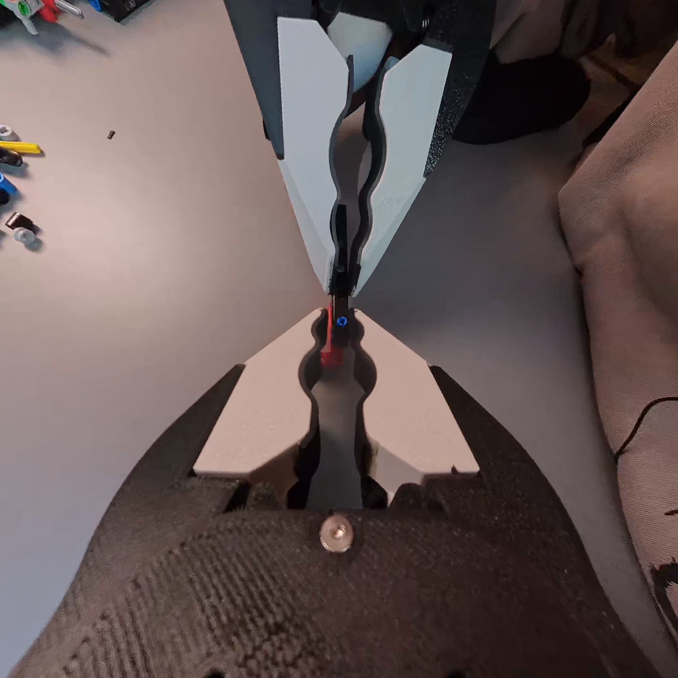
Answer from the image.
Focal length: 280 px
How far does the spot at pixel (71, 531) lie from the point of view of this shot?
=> Roughly 12.2cm.
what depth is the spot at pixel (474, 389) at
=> About 18.0cm.
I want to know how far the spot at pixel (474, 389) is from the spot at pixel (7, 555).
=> It comes to 23.7cm.
